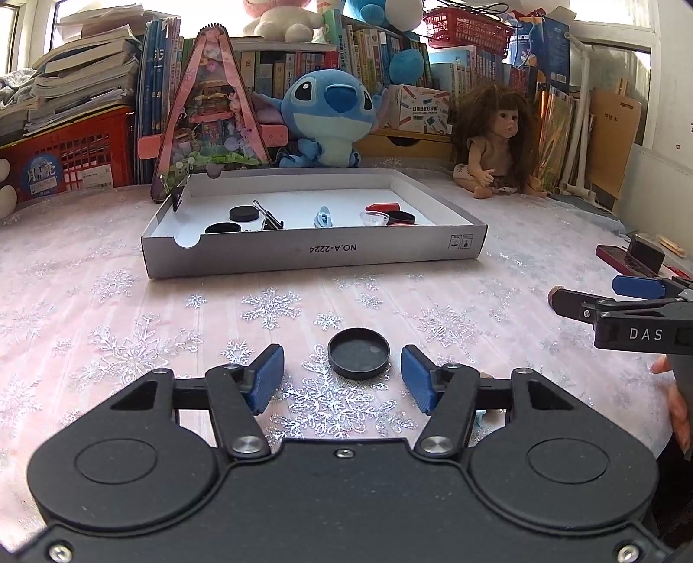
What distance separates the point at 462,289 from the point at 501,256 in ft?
0.333

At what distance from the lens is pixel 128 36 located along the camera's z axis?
30.8cm

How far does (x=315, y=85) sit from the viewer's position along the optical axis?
405mm

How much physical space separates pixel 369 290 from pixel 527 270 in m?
0.179

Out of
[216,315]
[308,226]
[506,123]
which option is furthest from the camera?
[506,123]

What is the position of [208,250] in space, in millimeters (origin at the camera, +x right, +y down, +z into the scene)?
(-98, -16, 220)

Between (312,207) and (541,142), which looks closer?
(312,207)

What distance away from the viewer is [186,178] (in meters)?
0.372

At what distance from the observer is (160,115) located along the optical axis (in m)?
0.417

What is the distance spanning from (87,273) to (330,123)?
0.362m

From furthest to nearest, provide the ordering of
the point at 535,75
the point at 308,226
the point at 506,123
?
the point at 535,75 > the point at 506,123 > the point at 308,226

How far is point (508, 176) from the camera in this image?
571 millimetres

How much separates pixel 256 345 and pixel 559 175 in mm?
879

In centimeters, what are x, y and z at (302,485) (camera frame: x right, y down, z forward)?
(-0.8, 3.8, 4.9)

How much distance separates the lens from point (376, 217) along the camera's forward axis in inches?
14.25

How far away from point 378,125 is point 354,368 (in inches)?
20.68

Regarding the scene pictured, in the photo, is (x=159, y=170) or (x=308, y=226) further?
(x=159, y=170)

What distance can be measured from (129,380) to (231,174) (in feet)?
1.088

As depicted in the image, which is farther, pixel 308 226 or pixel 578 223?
pixel 578 223

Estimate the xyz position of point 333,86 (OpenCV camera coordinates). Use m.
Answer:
(-0.016, -0.263, 0.401)

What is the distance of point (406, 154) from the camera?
1.956ft

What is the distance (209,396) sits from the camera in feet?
0.258

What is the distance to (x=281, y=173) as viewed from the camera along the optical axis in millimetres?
426
